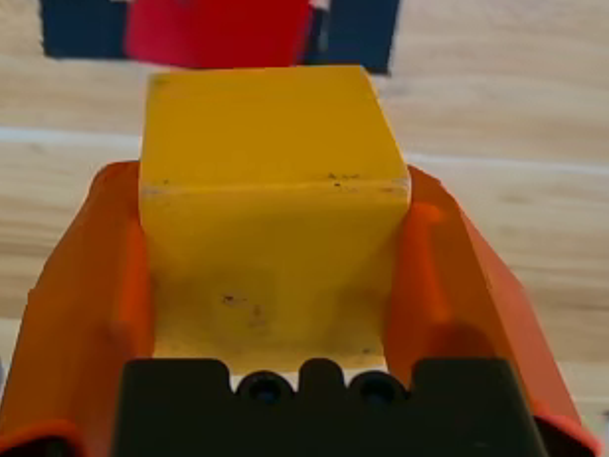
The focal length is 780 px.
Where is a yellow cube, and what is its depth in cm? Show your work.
Position in the image: (275, 179)
Edge pixels: (142, 225), (403, 214)
Apparent size = √((403 - 142)² + (225 - 214)²) = 261 px
Actual size ≈ 4.1 cm
Depth = focal length · actual size / apparent size = 780 · 4.1 / 261 = 12.3 cm
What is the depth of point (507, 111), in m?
0.231
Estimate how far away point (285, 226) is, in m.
0.122
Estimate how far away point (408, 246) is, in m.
0.121
